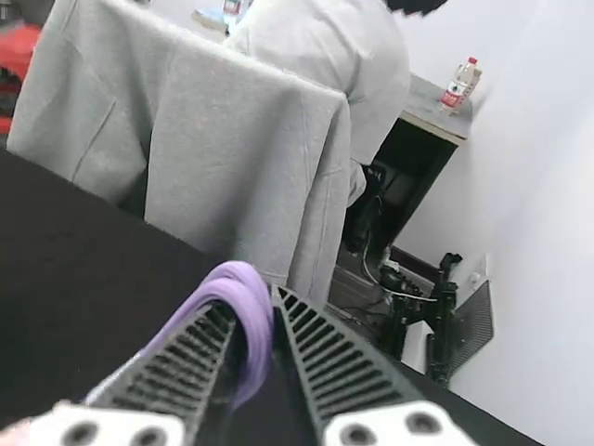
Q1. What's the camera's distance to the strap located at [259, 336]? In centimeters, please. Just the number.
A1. 11.5

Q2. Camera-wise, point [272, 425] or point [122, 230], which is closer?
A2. point [272, 425]

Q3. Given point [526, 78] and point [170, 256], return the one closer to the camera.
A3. point [170, 256]

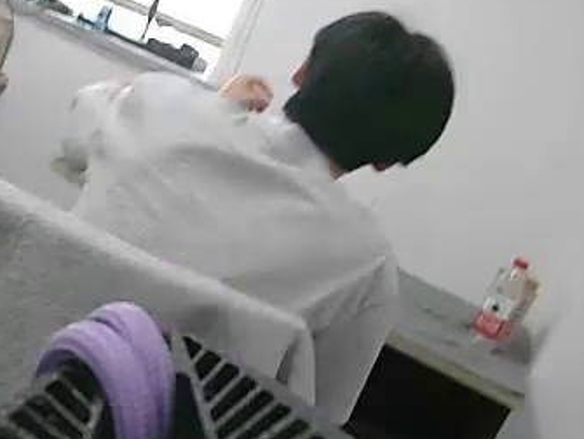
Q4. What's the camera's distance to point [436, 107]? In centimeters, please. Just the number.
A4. 83.6

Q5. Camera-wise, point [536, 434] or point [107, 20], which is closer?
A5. point [536, 434]

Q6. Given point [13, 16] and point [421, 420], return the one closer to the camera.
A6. point [421, 420]

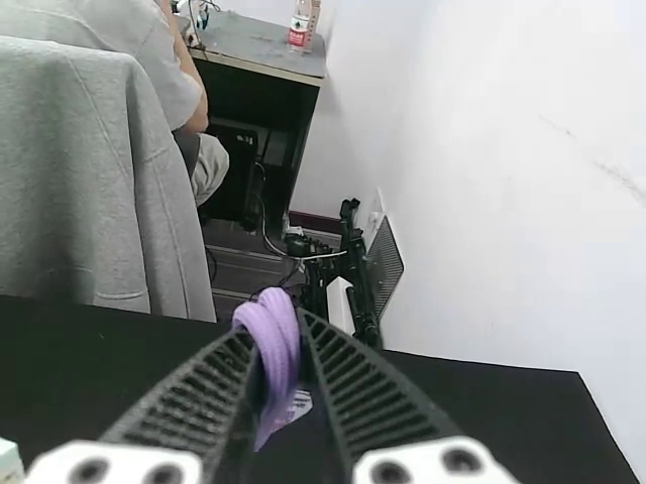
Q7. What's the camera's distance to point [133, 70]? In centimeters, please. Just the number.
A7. 55.6

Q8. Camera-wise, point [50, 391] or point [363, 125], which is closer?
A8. point [50, 391]

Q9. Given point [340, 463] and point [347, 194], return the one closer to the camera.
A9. point [340, 463]

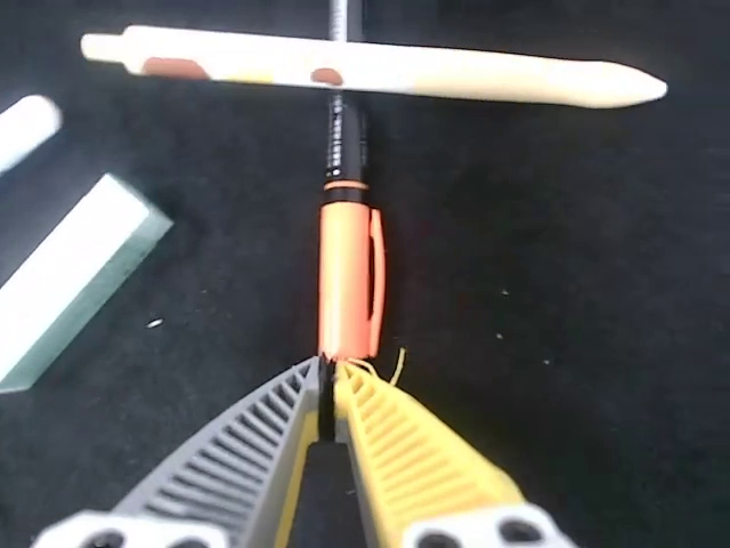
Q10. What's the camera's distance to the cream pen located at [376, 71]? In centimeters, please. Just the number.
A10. 13.4

